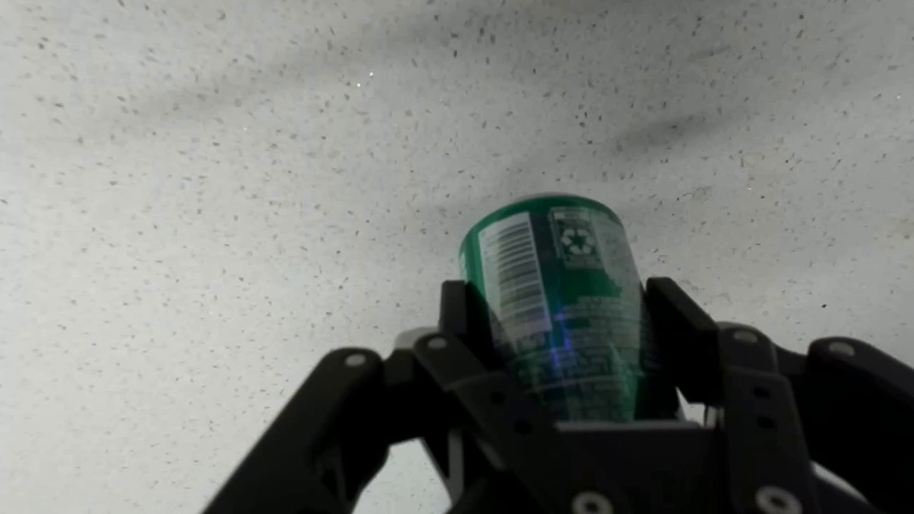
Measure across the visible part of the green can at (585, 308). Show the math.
Real span ≈ 4.3 cm
Opposite edges: (493, 336), (641, 292)
Span in the image = √((641 − 493)² + (336 − 292)²) = 154 px
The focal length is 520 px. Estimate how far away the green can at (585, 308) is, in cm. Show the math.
Depth = focal length × real span ÷ span in the image = 520 × 4.3 ÷ 154 = 14.5 cm
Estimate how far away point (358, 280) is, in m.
0.284
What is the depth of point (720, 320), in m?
0.322
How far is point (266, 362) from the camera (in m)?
0.312
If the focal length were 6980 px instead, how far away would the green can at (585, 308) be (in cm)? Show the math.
Depth = focal length × real span ÷ span in the image = 6980 × 4.3 ÷ 154 = 194.9 cm
